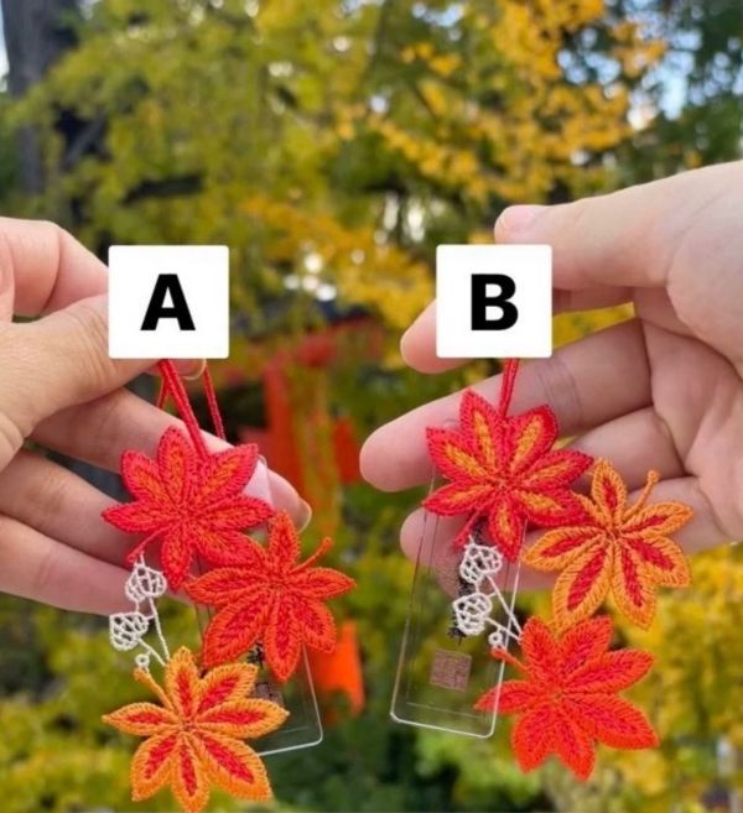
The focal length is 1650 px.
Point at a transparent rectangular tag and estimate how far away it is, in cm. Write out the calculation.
Pixel: (455, 632)
Edge pixels: (440, 729), (474, 531)
Span in the image = √((474 - 440)² + (729 - 531)²) = 201 px
Actual span ≈ 4.4 cm
Depth = focal length · actual span / span in the image = 1650 · 4.4 / 201 = 36.1 cm
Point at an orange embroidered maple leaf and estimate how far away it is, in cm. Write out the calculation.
Pixel: (198, 733)
Edge pixels: (105, 722), (286, 715)
Span in the image = √((286 - 105)² + (722 - 715)²) = 181 px
Actual span ≈ 3.7 cm
Depth = focal length · actual span / span in the image = 1650 · 3.7 / 181 = 33.7 cm
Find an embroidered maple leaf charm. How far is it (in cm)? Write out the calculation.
Pixel: (571, 696)
Edge pixels: (477, 702), (639, 709)
Span in the image = √((639 - 477)² + (709 - 702)²) = 162 px
Actual span ≈ 3.4 cm
Depth = focal length · actual span / span in the image = 1650 · 3.4 / 162 = 34.6 cm
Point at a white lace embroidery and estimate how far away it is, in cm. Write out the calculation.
Pixel: (484, 597)
Edge pixels: (471, 536), (494, 646)
Span in the image = √((494 - 471)² + (646 - 536)²) = 112 px
Actual span ≈ 2.4 cm
Depth = focal length · actual span / span in the image = 1650 · 2.4 / 112 = 35.4 cm
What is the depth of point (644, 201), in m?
0.351
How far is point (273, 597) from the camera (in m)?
0.345
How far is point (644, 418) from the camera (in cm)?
37.3
